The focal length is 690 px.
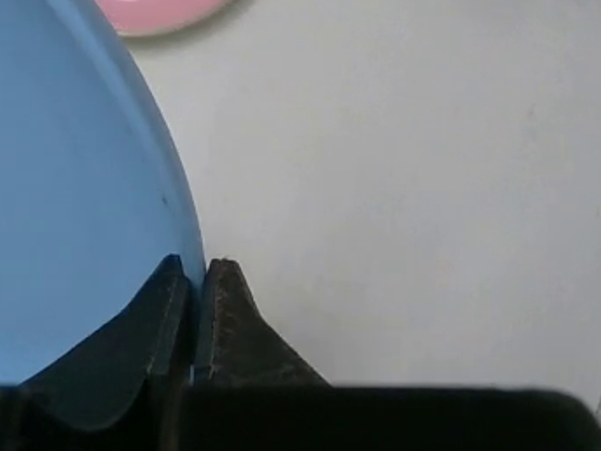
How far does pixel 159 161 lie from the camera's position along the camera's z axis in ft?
0.409

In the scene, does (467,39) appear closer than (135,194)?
No

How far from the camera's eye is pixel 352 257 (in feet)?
1.518

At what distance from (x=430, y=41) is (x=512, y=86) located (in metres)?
0.065

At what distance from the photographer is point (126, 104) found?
0.120 meters

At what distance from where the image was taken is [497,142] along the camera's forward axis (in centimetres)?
48.3

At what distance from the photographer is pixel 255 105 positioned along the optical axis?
1.558ft

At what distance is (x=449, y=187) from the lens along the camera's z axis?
475 mm

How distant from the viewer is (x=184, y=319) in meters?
0.107

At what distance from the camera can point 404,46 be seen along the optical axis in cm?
48.9

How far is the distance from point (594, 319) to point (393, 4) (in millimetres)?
252

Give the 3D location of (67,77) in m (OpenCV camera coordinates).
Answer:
(-0.049, -0.031, 0.138)

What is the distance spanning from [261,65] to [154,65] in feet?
0.247

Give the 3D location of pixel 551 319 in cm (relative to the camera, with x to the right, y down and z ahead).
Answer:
(16.1, 6.0, 46.6)

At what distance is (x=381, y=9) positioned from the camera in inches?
19.39

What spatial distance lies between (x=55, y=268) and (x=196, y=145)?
0.992ft

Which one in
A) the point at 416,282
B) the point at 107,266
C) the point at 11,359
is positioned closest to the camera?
the point at 107,266

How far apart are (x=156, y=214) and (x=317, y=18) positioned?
1.228 ft

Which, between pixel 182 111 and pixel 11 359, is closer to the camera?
pixel 11 359

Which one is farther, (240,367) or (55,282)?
(55,282)

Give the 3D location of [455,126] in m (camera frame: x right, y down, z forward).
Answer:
(0.105, -0.068, 0.482)

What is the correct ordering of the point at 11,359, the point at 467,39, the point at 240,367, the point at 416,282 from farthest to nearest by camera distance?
1. the point at 467,39
2. the point at 416,282
3. the point at 11,359
4. the point at 240,367

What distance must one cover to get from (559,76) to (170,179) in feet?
1.413
